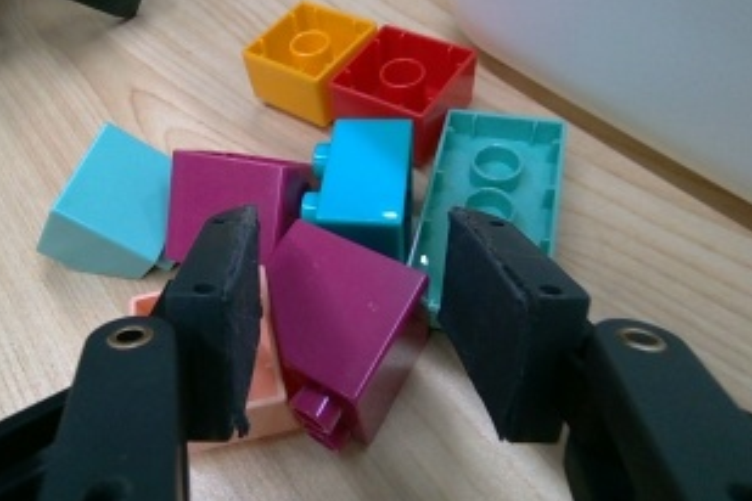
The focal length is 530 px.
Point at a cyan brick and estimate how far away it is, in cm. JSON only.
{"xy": [361, 186], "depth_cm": 11.9}
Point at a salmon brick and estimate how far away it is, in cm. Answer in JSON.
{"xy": [266, 395], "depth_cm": 9.7}
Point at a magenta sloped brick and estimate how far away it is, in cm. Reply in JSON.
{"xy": [339, 322], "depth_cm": 10.0}
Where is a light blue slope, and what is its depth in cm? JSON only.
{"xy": [110, 200], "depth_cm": 13.8}
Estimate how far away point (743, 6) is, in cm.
10.0
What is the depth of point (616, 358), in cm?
6.3
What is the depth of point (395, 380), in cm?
11.2
